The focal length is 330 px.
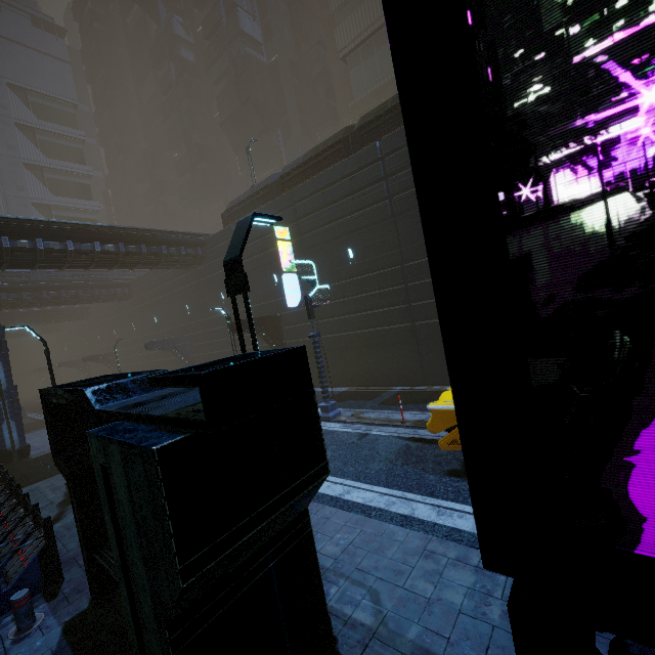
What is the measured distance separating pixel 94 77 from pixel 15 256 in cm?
6758

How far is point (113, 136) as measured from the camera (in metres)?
61.0

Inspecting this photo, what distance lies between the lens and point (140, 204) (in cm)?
6116

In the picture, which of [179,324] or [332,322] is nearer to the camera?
[332,322]

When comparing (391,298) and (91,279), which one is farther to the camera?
(91,279)

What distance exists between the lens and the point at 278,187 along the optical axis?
20547mm

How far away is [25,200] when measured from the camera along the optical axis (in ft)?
159

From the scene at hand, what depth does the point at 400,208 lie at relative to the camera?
50.0ft

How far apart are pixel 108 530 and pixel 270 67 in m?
48.5

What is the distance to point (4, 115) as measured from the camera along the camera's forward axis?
48031 millimetres

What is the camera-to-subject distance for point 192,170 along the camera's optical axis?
45.2 m

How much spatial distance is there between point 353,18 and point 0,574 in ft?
143

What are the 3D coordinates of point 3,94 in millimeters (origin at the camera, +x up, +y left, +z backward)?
(34303, 47722, -48250)

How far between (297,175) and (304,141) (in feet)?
73.4

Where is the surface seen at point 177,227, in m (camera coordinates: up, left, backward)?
(17.07, 25.65, -56.03)

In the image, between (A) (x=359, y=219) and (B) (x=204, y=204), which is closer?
(A) (x=359, y=219)

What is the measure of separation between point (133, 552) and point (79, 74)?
85.1 meters

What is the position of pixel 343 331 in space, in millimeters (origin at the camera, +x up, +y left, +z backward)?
(-201, -889, -18359)

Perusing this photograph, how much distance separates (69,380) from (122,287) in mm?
35923

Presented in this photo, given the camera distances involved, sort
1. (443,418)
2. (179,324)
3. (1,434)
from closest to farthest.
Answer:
(443,418), (1,434), (179,324)

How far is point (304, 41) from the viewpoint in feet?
133

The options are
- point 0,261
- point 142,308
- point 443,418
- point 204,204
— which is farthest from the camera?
point 204,204

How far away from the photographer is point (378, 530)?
6.15 metres
